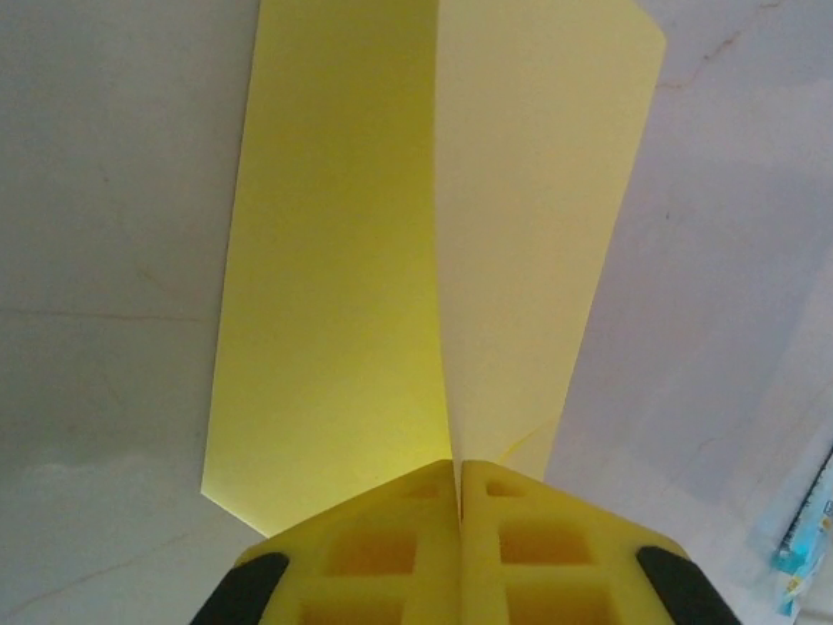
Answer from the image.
How far sideways, vertically and forward or back is the pale-yellow pointed paper plane located at (x=425, y=227) from the tool tip?
left: 6 millimetres; up: 41 millimetres; forward: 15 millimetres
Point to a blue-green packet, then give the depth in millimetres.
(x=823, y=490), 391 millimetres
